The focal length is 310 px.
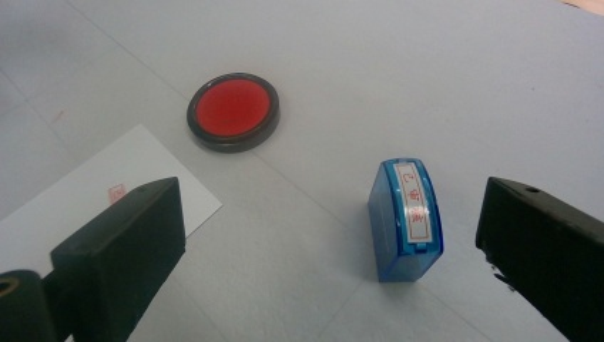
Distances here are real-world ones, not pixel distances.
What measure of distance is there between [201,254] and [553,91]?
27.7 centimetres

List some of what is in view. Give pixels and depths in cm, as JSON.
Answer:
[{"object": "stamp", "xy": [405, 220], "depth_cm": 13.2}]

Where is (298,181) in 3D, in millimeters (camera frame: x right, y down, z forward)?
(-2, 8, 208)

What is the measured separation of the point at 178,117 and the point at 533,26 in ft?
1.026

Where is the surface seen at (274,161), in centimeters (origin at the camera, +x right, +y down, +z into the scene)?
(-1.9, -0.6, 21.8)

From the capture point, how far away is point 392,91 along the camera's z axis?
9.53 inches

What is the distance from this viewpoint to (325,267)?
17.9 centimetres

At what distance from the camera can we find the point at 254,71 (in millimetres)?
264

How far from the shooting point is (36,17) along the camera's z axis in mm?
327

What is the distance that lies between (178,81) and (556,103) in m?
0.296

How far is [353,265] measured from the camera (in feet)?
0.586

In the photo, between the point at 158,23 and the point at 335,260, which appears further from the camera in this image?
the point at 158,23

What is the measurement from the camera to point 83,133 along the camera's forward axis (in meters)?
0.244

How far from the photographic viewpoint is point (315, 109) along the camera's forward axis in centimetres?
23.9

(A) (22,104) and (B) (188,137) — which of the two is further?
(A) (22,104)

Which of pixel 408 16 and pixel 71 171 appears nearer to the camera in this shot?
pixel 71 171

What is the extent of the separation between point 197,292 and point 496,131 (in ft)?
0.734

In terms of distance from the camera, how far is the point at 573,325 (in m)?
0.066
